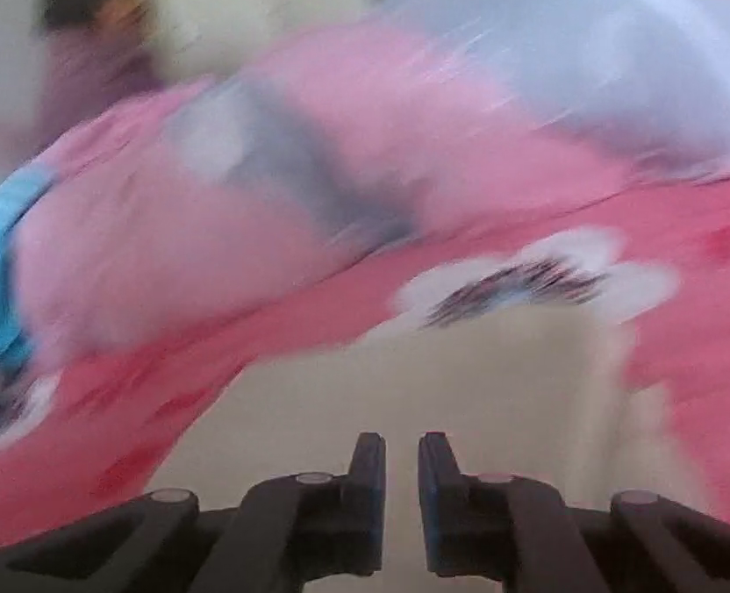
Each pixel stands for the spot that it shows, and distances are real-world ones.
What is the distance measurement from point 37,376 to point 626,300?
71.1cm

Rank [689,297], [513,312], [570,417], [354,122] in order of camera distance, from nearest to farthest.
[570,417] → [513,312] → [689,297] → [354,122]

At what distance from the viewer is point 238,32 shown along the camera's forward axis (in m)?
2.243

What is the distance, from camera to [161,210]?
2.315 feet

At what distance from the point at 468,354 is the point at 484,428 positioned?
5.8 centimetres

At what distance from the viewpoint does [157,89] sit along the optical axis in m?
1.284

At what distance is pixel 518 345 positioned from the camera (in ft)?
0.922

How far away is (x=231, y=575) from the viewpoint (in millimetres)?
69

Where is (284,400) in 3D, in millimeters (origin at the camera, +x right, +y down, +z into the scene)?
(-38, 48, 302)

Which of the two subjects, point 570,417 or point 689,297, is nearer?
point 570,417

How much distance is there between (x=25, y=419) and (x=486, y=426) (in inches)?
24.74

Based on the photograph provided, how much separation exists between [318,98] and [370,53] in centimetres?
6.9

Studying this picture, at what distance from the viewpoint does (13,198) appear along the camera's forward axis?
29.69 inches

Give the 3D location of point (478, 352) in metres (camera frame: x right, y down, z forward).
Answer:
(0.050, 0.025, 0.287)

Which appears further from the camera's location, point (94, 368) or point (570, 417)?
point (94, 368)

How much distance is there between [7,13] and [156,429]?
2.071 m

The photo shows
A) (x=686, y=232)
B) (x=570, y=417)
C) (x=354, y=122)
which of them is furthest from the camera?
(x=354, y=122)

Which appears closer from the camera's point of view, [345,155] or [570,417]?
[570,417]

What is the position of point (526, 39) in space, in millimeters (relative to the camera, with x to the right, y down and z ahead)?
(139, -225, 529)

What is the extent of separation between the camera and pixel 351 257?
72.5 cm

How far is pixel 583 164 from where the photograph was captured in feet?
1.935

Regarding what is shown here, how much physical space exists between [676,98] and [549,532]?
532mm

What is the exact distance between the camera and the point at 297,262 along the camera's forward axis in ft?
2.303
